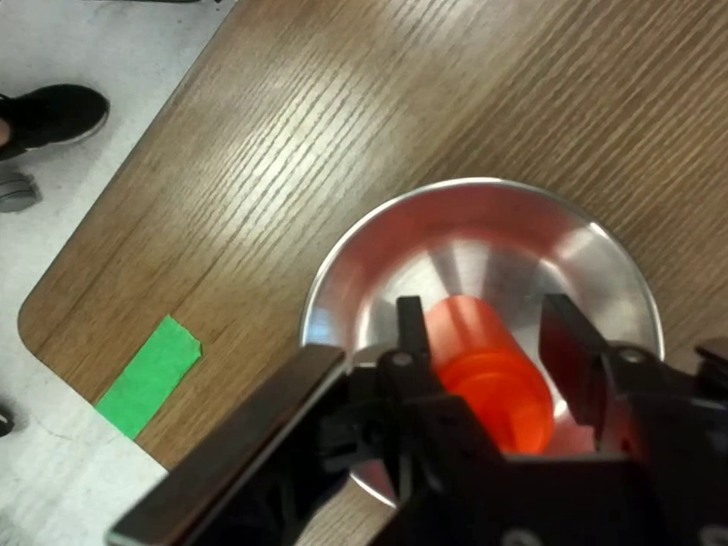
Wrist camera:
**At what distance from the camera does the surface at (x=659, y=460) appear?
A. 4 centimetres
B. 8 centimetres**
B.

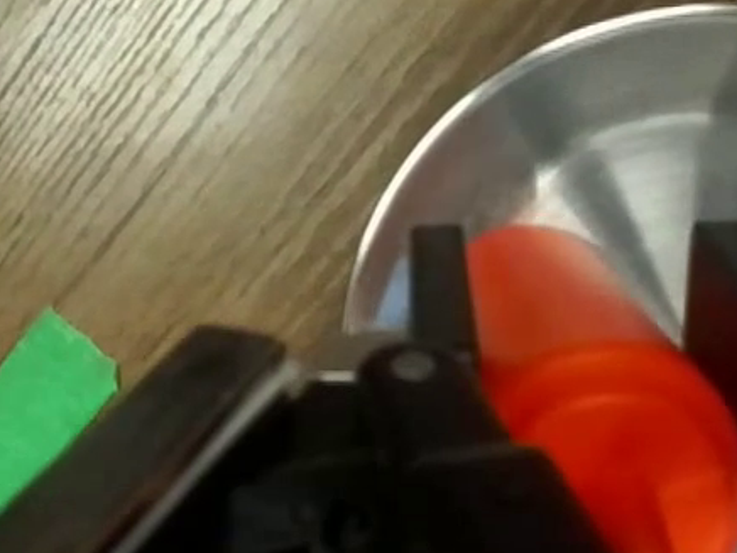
**At what distance from the camera does the surface at (x=245, y=180) appear?
A. 8 centimetres
B. 15 centimetres
C. 4 centimetres
D. 26 centimetres**
D.

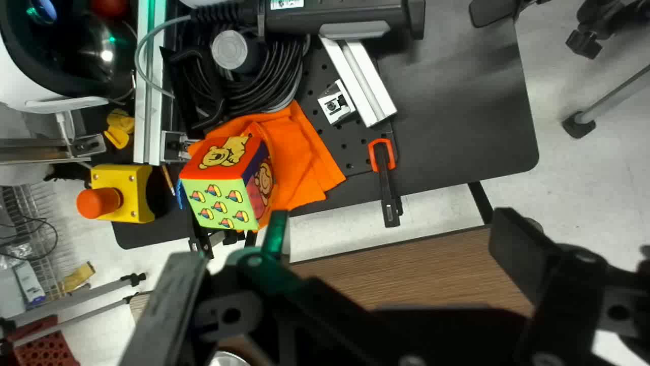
**At what distance from the camera does the surface at (x=14, y=93) appear?
A. 41 centimetres
B. 84 centimetres**
A.

